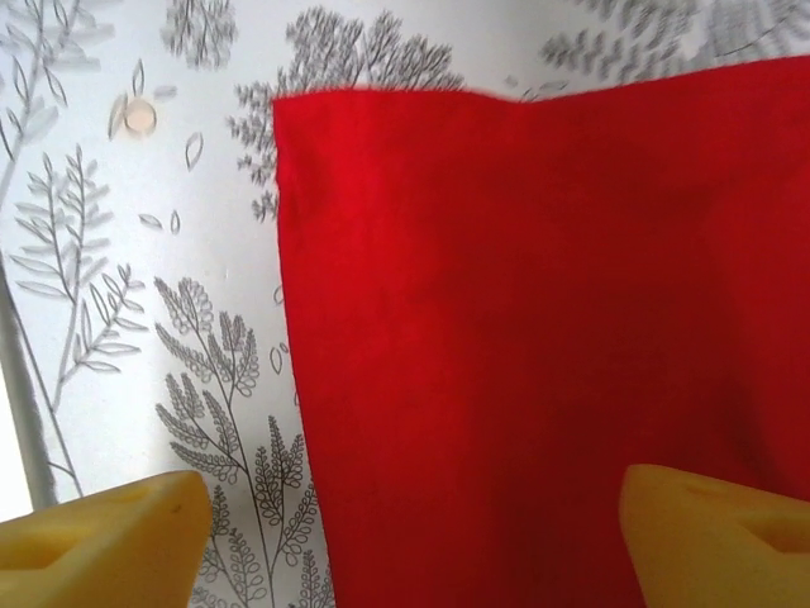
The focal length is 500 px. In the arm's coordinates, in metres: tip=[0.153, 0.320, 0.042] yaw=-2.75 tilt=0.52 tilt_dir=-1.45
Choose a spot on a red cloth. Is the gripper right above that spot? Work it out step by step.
Red cloth: at (544, 297)
Spot straight below the gripper: (398, 459)
Offset right in the picture ~ 0.037 m
Offset up in the picture ~ 0.039 m
Picture right, in the arm's axes = (cos(yaw), sin(yaw)) = (cos(-2.75), sin(-2.75)) = (-0.924, -0.382)
Picture up, in the arm's axes = (-sin(yaw), cos(yaw)) = (0.382, -0.924)
Move = offset right * picture right + offset up * picture up = 0.037 * (-0.924, -0.382) + 0.039 * (0.382, -0.924) = (-0.019, -0.050) m
New position = tip + move = (0.153, 0.320) + (-0.019, -0.050) = (0.134, 0.270) m
Length of the move = sqrt((-0.019)**2 + (-0.050)**2) = 0.053 m
Lined up (within 0.02 m)? 0.053 >= 0.02, so no
